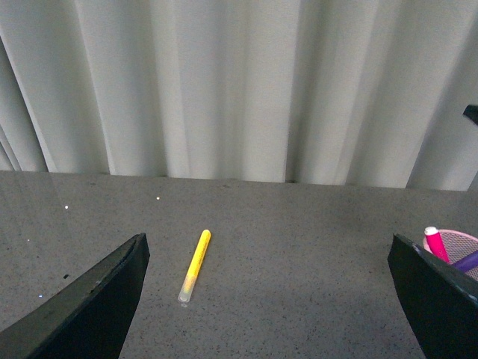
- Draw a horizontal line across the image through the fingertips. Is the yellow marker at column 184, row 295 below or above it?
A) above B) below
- B
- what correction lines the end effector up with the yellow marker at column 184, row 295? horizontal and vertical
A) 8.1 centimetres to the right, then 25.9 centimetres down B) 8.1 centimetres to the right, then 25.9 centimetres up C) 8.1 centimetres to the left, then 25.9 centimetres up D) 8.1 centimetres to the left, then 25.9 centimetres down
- D
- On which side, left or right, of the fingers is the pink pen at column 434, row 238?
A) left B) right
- B
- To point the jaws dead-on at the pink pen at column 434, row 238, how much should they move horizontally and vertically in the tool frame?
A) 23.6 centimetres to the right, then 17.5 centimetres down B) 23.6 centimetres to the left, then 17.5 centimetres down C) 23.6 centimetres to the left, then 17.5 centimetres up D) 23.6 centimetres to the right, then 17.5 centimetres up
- A
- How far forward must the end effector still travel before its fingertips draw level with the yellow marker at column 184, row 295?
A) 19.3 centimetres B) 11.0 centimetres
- A
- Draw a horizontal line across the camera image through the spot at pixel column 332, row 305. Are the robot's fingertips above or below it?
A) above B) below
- A
